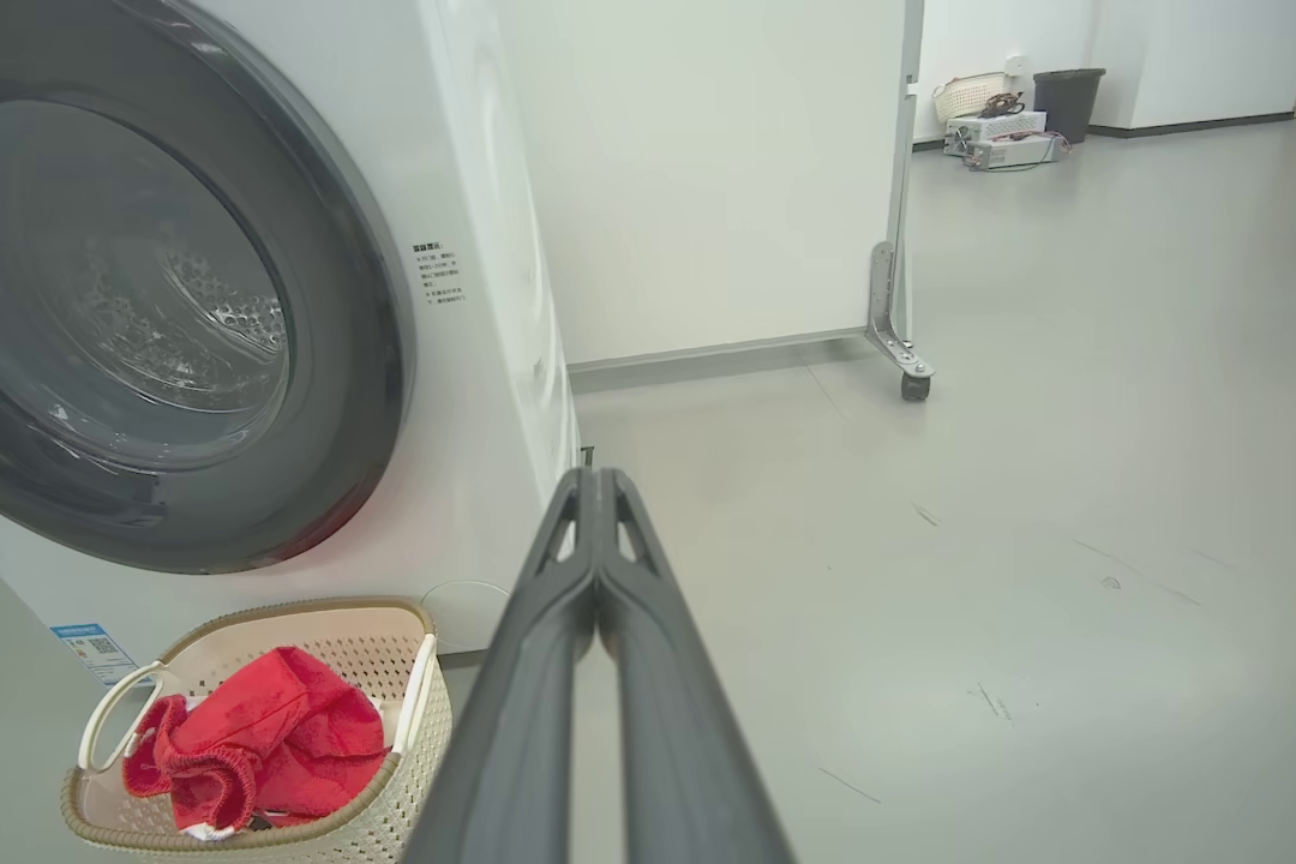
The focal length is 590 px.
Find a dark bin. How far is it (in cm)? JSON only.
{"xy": [1067, 88], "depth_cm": 214.5}
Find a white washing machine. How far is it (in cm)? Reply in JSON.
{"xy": [175, 271], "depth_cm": 44.0}
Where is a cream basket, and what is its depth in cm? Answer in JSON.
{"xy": [367, 637], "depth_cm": 55.3}
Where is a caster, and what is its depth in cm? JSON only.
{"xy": [917, 385], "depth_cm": 90.3}
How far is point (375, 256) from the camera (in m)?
0.353
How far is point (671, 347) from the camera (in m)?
1.051
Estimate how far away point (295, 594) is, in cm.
55.5
